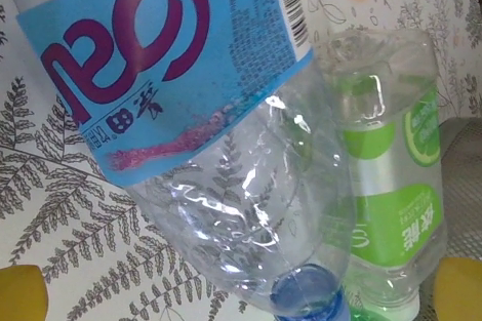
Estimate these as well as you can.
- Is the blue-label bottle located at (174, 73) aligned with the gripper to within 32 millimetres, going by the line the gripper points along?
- nope
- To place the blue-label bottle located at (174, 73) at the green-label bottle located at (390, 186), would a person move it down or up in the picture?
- down
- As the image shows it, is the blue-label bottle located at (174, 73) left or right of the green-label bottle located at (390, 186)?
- left
